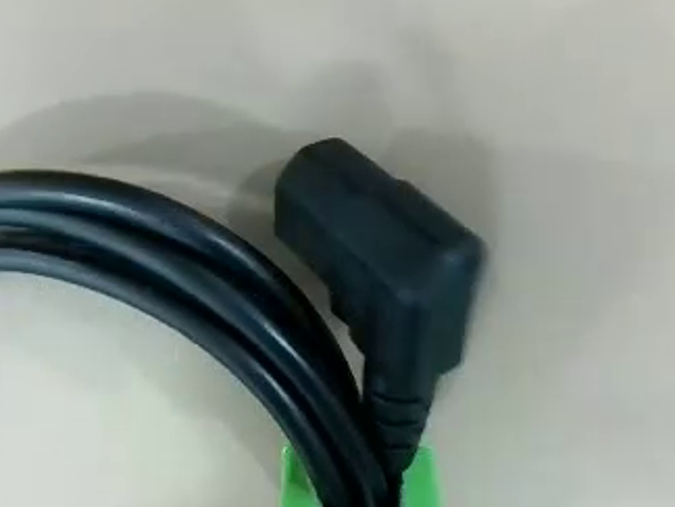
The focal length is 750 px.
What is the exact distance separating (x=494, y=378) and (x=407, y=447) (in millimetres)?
33

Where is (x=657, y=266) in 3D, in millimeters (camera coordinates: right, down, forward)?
(67, 2, 149)

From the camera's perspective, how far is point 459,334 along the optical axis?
0.400 ft

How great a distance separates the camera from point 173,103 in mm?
143

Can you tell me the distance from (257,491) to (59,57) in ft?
0.337

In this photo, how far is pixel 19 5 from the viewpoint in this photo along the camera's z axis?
0.139 metres

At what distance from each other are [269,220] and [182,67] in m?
0.035

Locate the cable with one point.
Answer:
[17, 232]

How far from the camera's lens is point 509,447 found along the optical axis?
0.159 m

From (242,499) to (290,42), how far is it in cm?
9.9

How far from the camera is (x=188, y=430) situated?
0.160 m

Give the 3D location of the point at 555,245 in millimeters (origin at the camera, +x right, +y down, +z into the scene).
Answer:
(44, -2, 149)

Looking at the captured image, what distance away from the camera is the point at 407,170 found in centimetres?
14.6

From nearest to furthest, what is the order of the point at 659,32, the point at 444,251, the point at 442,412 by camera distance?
the point at 444,251 → the point at 659,32 → the point at 442,412

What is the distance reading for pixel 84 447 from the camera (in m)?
0.162

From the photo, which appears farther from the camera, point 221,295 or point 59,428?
point 59,428

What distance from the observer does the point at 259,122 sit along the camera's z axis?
0.144 meters

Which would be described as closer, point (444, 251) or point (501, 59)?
point (444, 251)
